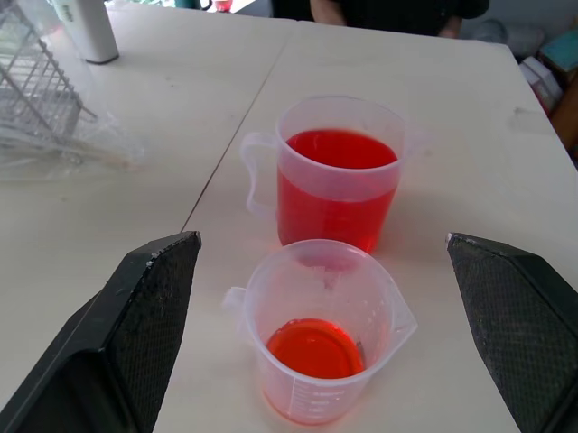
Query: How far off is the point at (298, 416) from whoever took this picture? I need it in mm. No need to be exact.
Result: 198 millimeters
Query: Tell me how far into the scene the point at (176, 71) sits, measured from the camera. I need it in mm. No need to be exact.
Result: 499 millimeters
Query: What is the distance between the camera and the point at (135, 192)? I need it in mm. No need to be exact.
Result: 328 millimeters
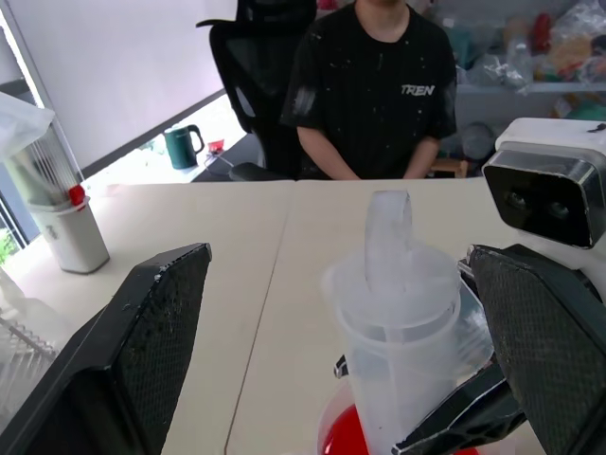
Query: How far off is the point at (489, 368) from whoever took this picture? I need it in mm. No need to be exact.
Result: 128 millimeters
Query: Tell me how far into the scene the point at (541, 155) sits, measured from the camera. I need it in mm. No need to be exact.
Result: 140 millimeters
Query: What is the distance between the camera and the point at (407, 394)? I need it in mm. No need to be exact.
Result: 119 millimeters
